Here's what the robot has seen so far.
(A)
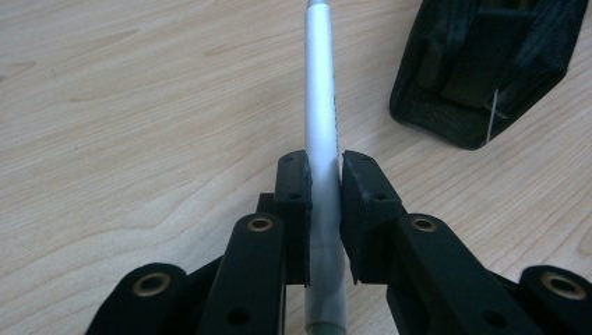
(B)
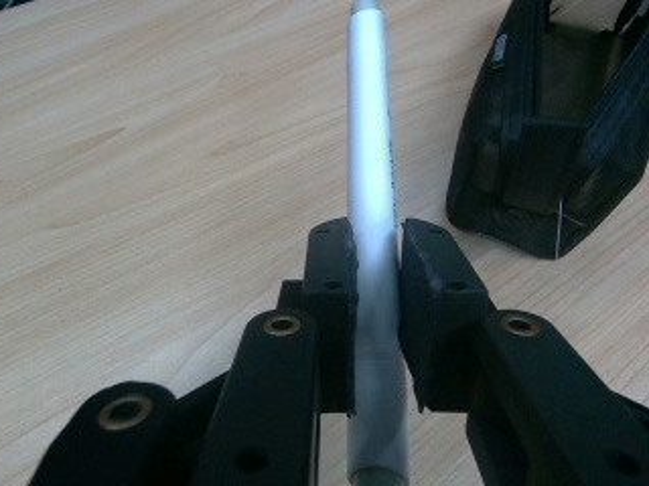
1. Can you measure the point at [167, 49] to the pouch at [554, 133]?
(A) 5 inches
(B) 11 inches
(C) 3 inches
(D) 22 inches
(B)
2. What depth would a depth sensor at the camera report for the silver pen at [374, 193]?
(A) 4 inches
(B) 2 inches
(A)
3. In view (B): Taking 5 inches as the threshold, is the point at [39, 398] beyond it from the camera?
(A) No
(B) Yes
(B)
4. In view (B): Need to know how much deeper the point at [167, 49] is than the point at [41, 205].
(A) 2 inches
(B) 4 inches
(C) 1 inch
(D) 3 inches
(D)
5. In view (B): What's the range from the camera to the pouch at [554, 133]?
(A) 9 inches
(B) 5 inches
(B)
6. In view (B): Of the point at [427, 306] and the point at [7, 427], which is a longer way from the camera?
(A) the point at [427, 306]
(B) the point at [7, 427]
(B)
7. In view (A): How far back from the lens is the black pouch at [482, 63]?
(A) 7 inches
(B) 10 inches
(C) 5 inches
(C)
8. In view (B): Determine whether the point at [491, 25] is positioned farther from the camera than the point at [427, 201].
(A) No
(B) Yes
(B)
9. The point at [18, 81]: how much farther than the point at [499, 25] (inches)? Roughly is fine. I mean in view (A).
4 inches.
